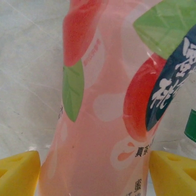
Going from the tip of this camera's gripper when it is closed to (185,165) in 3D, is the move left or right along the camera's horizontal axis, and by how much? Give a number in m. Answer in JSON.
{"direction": "right", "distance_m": 0.041}

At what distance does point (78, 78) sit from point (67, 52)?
0.01 meters

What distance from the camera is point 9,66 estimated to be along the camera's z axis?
0.11m

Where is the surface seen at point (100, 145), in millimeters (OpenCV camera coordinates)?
(1, 19, 62)

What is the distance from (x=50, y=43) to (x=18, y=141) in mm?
76

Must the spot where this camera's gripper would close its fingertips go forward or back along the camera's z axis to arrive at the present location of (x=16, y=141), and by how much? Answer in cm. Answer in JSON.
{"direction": "forward", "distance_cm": 2.6}

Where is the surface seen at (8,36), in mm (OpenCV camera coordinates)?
(-58, -40, 101)

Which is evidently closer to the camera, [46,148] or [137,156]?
[137,156]

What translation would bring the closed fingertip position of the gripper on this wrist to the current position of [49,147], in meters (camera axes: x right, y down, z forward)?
(-0.036, 0.003, 0.030)

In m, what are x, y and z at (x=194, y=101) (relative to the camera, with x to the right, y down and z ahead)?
(0.078, 0.003, 0.131)

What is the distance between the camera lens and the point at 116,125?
0.200ft

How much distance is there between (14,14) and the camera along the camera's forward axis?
9.9cm

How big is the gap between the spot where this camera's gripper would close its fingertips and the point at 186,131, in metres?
0.07

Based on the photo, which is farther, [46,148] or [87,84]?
[46,148]

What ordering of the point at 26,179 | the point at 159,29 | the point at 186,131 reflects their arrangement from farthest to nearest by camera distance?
the point at 186,131, the point at 26,179, the point at 159,29

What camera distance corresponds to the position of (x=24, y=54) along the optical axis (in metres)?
0.10

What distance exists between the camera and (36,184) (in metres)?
0.09

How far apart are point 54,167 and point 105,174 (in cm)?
2.4

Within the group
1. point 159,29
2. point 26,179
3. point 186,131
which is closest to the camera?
point 159,29

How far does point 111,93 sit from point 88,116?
0.042 ft

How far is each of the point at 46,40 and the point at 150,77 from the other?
78 millimetres

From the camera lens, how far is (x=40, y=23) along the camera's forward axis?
4.03 inches

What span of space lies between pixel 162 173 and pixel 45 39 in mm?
104

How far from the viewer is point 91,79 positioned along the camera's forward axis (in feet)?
0.19

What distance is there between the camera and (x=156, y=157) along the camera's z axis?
85 millimetres

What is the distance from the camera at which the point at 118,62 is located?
0.06 meters
